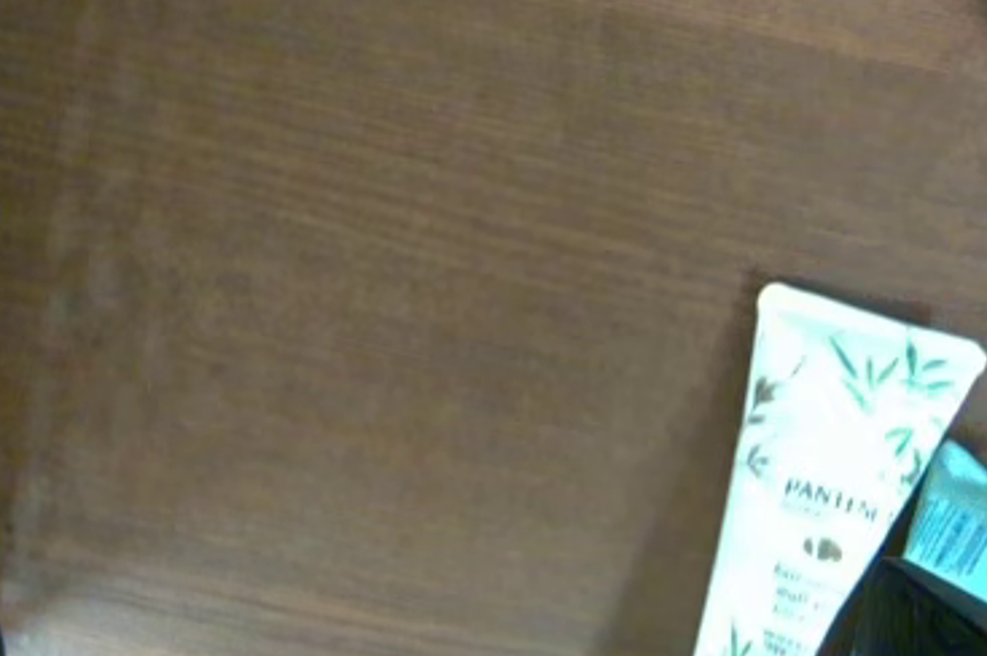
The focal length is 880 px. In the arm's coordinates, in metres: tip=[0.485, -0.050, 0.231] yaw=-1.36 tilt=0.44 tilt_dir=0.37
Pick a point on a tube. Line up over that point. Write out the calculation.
Tube: pixel (859, 380)
Going straight down, the gripper lands at: (480, 378)
Gap right in the image ≈ 0.130 m
Gap up in the image ≈ 0.005 m
Image right, in the arm's axes = (cos(yaw), sin(yaw)) = (cos(-1.36), sin(-1.36)) = (0.209, -0.978)
Image up, in the arm's axes = (-sin(yaw), cos(yaw)) = (0.978, 0.209)
Move = gap right * image right + gap up * image up = 0.130 * (0.209, -0.978) + 0.005 * (0.978, 0.209) = (0.032, -0.126) m
Target = tip + move = (0.485, -0.050) + (0.032, -0.126) = (0.517, -0.176) m
Distance to move = sqrt(0.032^2 + (-0.126)^2) = 0.130 m
Lined up before the move (within 0.02 m)? 0.130 >= 0.02, so no
